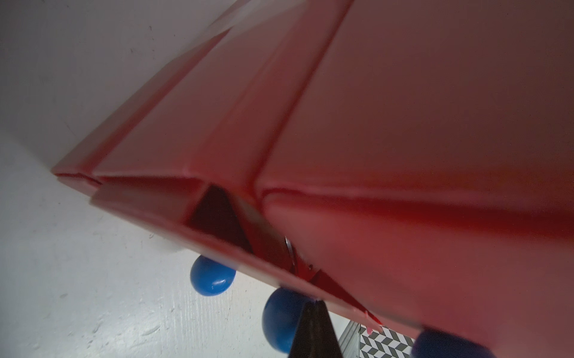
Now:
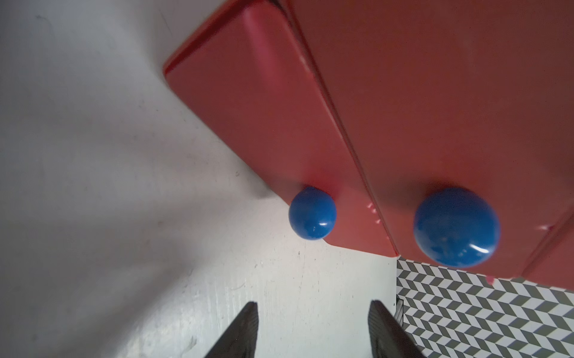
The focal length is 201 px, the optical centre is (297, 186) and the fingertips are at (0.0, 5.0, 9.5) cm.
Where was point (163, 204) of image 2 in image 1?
[65, 279]
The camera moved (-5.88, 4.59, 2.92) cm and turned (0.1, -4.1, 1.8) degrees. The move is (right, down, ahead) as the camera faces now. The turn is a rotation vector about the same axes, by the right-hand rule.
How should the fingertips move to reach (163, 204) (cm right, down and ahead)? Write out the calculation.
In image 1: (65, 279)
Lens distortion: small, but non-square pixels can throw off triangulation
Depth by eye ≈ 9.3 cm
Right of the camera = (x - centre x) × depth / focal length = (163 - 297) × 9.3 / 201 = -6.2 cm
Down from the camera = (y - centre y) × depth / focal length = (204 - 186) × 9.3 / 201 = 0.8 cm
From the fingertips = (right, down, depth) - fingertips = (-6.2, 0.8, 9.3) - (0.0, 5.0, 9.5) = (-6.2, -4.2, -0.2) cm
Is that point where the fingertips would close? no
